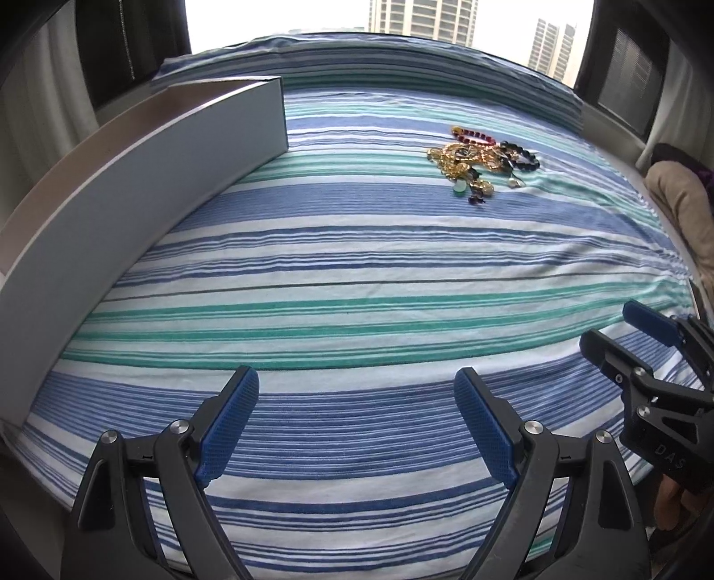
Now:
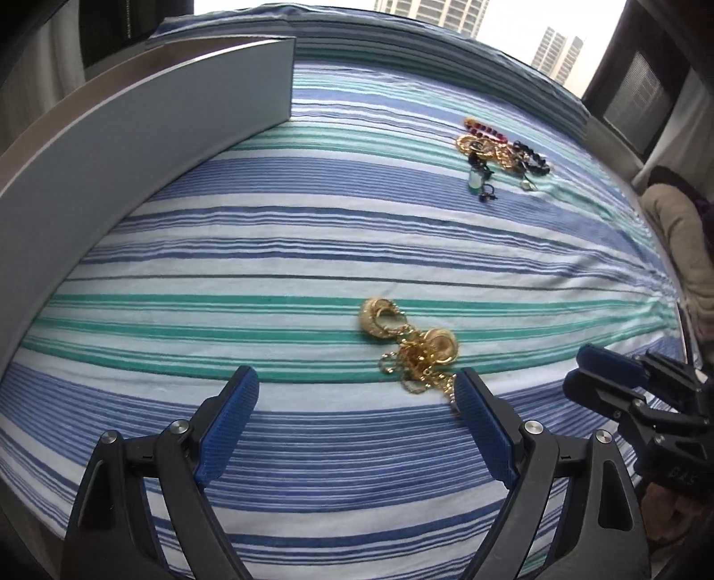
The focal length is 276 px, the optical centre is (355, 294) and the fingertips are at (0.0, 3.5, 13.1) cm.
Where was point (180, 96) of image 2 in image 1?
[188, 142]
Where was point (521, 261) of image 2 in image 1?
[504, 254]
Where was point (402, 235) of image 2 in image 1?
[387, 243]
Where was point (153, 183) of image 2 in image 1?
[172, 217]
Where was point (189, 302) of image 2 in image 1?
[208, 311]
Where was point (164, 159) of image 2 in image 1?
[181, 196]
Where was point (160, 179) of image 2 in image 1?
[178, 213]
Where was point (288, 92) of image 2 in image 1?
[283, 127]
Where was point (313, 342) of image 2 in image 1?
[308, 337]
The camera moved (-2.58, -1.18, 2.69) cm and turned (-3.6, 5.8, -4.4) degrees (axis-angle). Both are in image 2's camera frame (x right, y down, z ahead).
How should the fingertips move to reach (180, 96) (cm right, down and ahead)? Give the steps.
Match in image 1: (188, 142)
Lens distortion: too large to triangulate
Depth by eye ≈ 13.1 cm
Right of the camera ≈ -12.7 cm
Down from the camera ≈ -14.5 cm
Offset = (right, down, depth) − fingertips = (-12.7, -14.5, 13.1) − (0.0, 3.5, 13.1) = (-12.7, -18.0, 0.0) cm
Between the fingers? no
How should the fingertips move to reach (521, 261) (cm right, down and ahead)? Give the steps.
Match in image 1: (504, 254)
Lens distortion: too large to triangulate
Depth by eye ≈ 19.5 cm
Right of the camera ≈ 13.7 cm
Down from the camera ≈ -2.8 cm
Offset = (right, down, depth) − fingertips = (13.7, -2.8, 19.5) − (0.0, 3.5, 13.1) = (13.7, -6.3, 6.4) cm
Between the fingers? no
